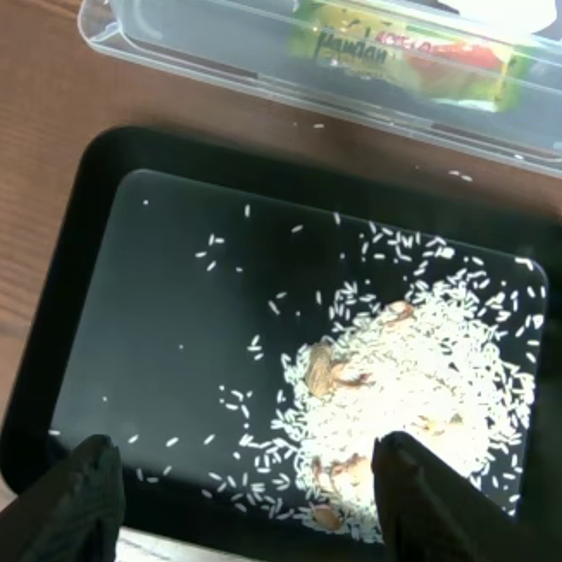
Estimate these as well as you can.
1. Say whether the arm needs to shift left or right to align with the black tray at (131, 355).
Left
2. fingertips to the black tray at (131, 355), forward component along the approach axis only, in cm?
17.8 centimetres
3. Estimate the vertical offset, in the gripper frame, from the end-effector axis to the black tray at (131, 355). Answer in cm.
Down: 10.4 centimetres
